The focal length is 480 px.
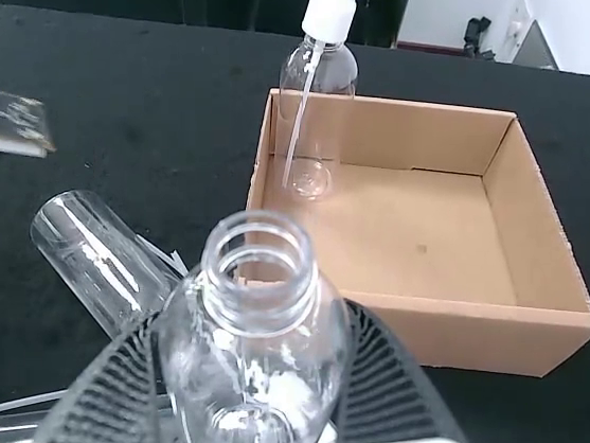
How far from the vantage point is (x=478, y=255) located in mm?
277

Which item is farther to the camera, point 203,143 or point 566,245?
point 203,143

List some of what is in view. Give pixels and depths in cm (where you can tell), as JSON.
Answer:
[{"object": "box floor", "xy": [417, 234], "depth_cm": 28.3}, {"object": "open clear bottle", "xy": [255, 340]}]

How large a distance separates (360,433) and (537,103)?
0.354 m

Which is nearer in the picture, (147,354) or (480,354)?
(147,354)

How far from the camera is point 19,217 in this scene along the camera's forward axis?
27.2 centimetres

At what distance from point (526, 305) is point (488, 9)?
1.280m

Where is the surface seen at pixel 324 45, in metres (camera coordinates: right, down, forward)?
(0.014, -0.084, 0.230)

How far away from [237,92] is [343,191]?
11.4 cm

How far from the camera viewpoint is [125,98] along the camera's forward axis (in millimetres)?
336

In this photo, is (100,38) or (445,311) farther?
(100,38)

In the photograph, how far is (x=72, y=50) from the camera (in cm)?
36.3

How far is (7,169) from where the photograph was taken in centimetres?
29.2

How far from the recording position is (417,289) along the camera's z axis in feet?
0.858

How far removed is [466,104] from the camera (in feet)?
1.179

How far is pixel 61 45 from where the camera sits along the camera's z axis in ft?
1.200

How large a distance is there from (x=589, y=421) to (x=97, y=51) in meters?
0.389

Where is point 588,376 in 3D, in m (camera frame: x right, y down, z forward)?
(0.145, 0.077, 0.244)
